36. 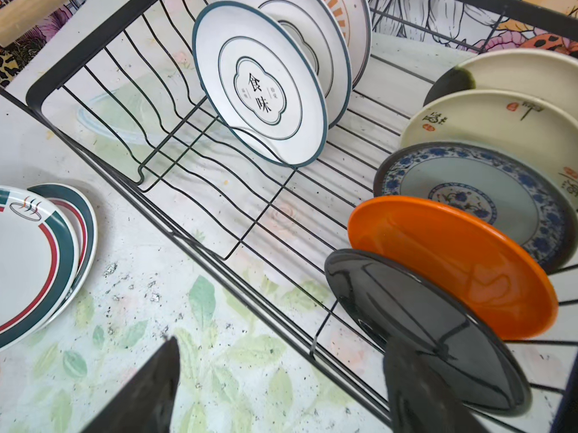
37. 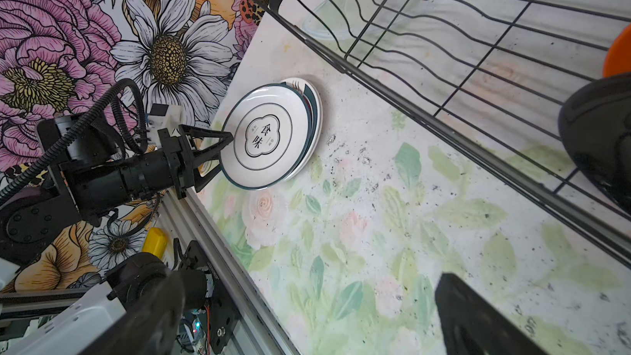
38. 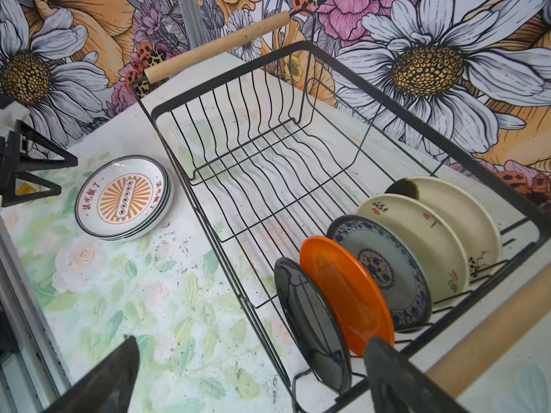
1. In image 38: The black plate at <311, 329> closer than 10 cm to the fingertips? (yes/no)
no
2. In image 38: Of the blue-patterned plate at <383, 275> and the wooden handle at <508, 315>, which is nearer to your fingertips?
Of the blue-patterned plate at <383, 275> and the wooden handle at <508, 315>, the manipulator's fingertips sit nearer to the wooden handle.
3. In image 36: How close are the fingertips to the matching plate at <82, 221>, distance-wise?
The gap from the gripper tips to the matching plate at <82, 221> is around 36.8 cm.
